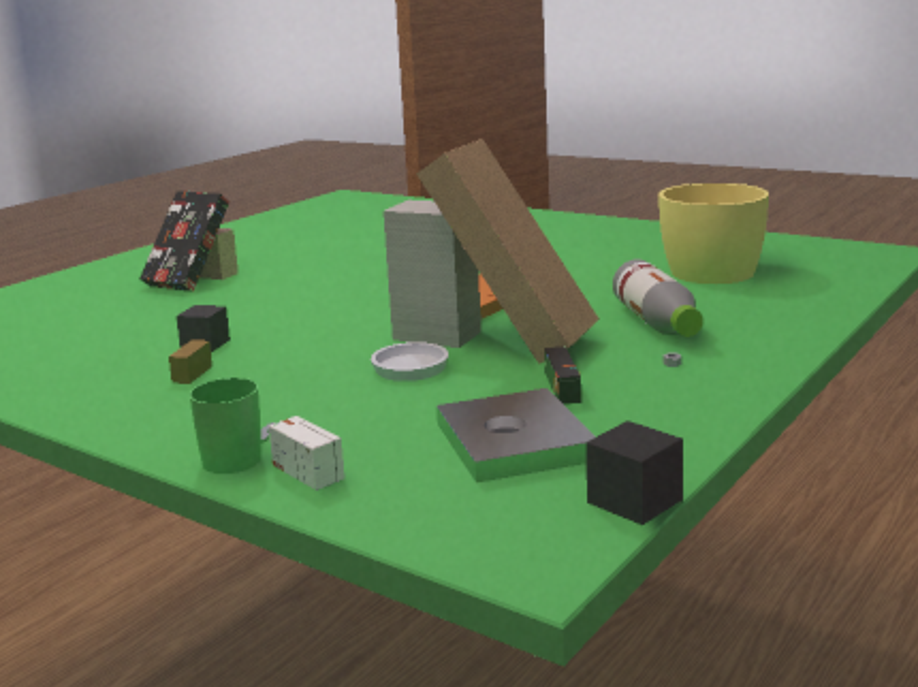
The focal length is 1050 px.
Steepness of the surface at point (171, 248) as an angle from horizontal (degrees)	48°
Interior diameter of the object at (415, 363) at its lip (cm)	6.9 cm
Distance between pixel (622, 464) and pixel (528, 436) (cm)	12.3 cm
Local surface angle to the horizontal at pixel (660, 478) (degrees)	90°
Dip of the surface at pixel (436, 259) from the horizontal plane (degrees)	90°
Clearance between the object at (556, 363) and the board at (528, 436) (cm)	1.0 cm
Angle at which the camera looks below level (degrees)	20°
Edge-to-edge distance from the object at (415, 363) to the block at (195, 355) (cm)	17.2 cm
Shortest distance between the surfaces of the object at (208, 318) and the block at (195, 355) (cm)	4.0 cm
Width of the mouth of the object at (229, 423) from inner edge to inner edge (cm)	5.3 cm
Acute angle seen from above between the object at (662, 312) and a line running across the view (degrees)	78°
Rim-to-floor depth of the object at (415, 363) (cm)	1.0 cm
